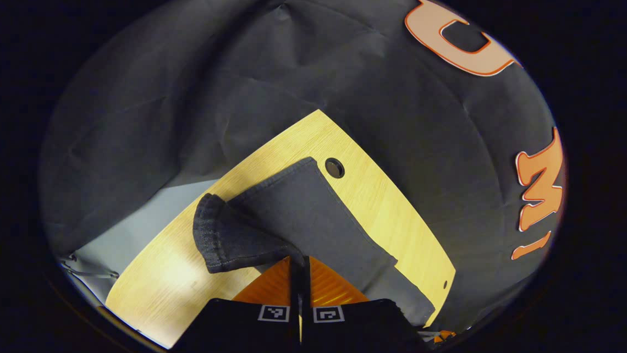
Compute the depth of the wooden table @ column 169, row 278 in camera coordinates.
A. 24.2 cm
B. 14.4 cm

B

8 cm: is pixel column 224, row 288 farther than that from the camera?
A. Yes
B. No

A

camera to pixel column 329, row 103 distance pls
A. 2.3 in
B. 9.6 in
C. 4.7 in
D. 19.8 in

D

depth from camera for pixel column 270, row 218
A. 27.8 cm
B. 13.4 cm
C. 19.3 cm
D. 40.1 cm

A

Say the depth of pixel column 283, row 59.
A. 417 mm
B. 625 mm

A

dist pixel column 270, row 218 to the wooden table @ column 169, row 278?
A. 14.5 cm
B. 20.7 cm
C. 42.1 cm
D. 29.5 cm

B

